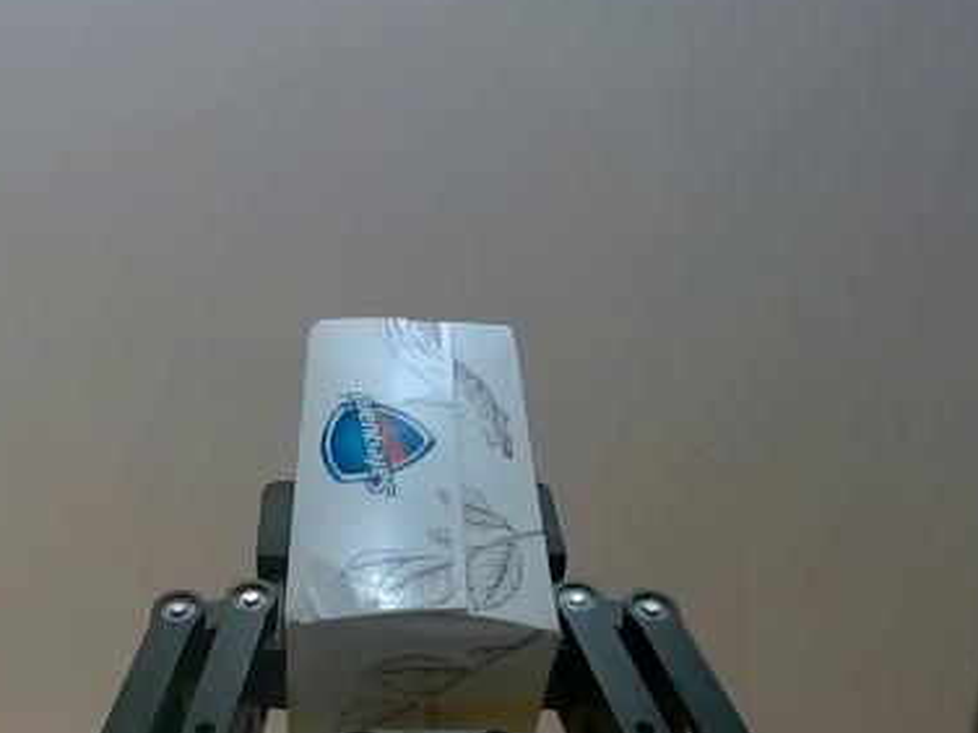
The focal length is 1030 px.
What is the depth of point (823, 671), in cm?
37.6
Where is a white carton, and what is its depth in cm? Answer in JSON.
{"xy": [420, 617], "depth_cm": 13.3}
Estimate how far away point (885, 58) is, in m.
0.357
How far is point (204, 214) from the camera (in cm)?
43.2
